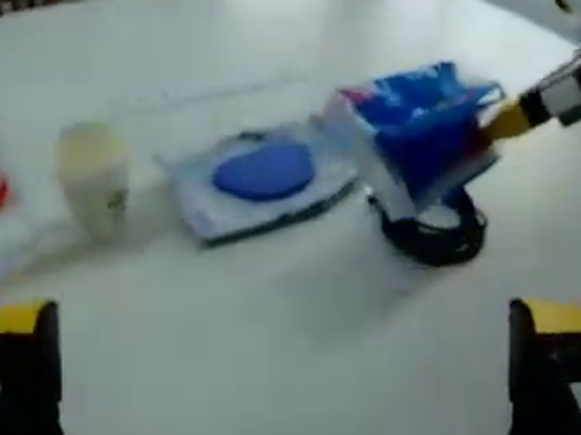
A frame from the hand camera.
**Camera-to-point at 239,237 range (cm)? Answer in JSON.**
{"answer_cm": 32.2}

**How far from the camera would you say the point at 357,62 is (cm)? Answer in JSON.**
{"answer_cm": 64.2}

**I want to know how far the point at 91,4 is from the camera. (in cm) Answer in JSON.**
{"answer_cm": 73.5}

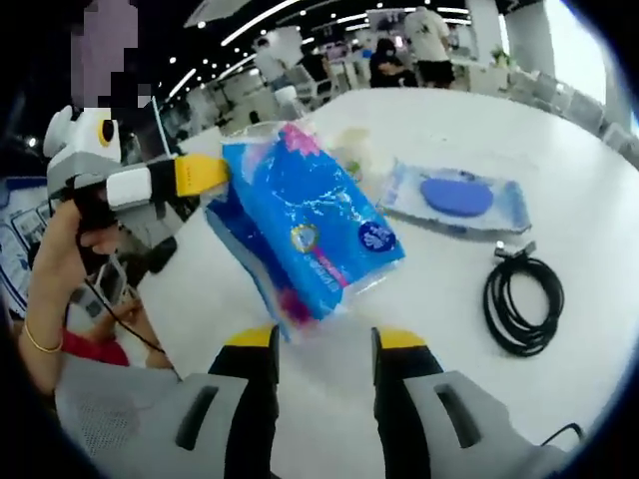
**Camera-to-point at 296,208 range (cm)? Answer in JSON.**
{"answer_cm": 13.3}

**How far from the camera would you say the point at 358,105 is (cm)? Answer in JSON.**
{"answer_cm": 66.2}

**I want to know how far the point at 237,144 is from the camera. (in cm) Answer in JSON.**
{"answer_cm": 13.1}

